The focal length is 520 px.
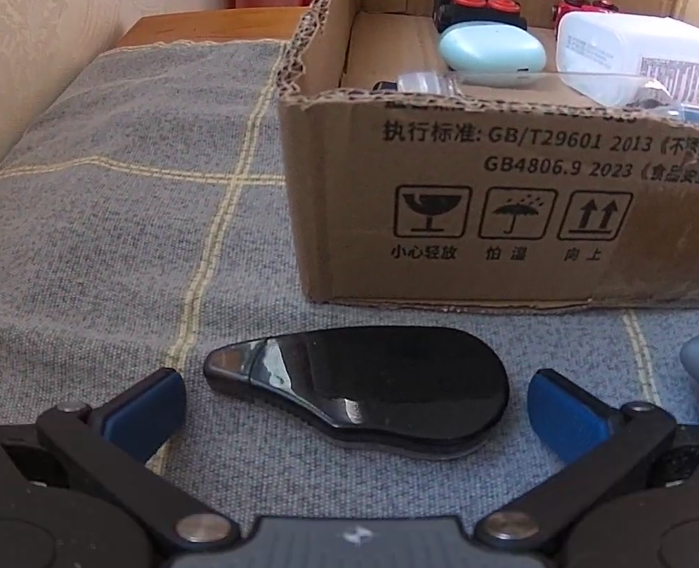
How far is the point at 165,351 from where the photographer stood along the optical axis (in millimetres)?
159

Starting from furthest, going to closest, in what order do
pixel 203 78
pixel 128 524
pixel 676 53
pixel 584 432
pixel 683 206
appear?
pixel 203 78, pixel 676 53, pixel 683 206, pixel 584 432, pixel 128 524

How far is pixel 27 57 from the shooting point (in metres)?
0.253

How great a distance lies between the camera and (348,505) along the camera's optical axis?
13.2cm

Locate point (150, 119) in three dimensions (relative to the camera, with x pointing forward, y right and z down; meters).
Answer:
(0.241, -0.101, -0.081)

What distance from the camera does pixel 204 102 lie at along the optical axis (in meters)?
0.256

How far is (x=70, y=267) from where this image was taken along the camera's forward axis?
179 mm

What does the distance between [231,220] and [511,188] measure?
114 millimetres

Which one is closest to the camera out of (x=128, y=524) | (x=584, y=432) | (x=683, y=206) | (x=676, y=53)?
(x=128, y=524)

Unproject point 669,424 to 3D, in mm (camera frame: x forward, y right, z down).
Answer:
(83, 60, 27)

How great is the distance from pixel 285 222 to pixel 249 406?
8.0 cm

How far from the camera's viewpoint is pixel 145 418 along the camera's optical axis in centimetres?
11.4

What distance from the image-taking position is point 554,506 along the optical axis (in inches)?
2.57

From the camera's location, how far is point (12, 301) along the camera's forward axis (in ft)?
0.540

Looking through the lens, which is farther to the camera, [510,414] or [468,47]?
[468,47]

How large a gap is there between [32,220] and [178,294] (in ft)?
0.267

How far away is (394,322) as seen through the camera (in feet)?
0.546

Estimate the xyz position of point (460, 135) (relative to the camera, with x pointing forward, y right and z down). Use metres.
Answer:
(0.120, 0.027, -0.035)

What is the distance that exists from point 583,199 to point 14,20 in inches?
12.16

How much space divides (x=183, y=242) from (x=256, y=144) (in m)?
0.069

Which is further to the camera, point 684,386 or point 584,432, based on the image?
point 684,386

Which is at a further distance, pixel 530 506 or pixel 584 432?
pixel 584 432

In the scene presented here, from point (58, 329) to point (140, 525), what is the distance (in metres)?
0.119
